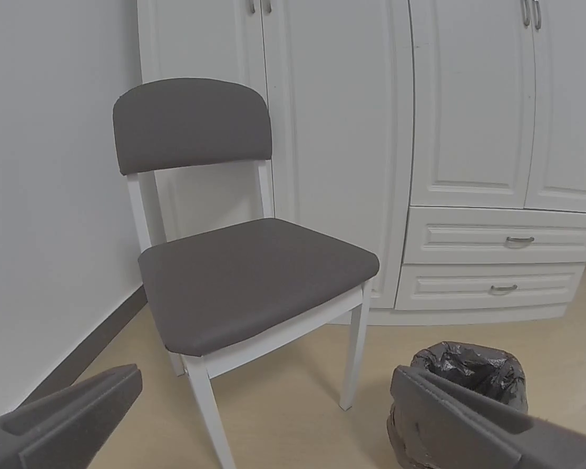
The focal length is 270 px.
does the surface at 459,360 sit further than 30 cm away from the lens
Yep.
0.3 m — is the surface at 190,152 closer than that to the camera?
Nope.
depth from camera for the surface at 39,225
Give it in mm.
561 mm.
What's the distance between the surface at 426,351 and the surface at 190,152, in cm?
66.3 cm.
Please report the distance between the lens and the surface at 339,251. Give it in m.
0.520 m.
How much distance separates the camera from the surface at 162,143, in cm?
52.8 cm.
